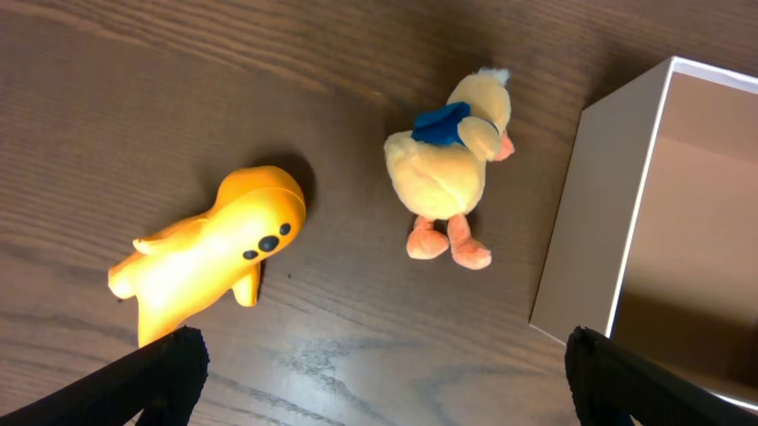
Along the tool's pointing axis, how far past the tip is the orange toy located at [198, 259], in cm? 13.8 centimetres
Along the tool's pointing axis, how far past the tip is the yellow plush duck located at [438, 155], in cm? 17.7 centimetres
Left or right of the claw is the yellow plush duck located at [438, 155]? right
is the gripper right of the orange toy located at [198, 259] yep
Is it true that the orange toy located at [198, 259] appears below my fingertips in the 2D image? nope
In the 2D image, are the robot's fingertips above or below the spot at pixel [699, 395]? above
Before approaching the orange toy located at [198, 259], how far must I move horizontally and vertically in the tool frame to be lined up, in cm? left: 11.8 centimetres; down: 6.4 centimetres
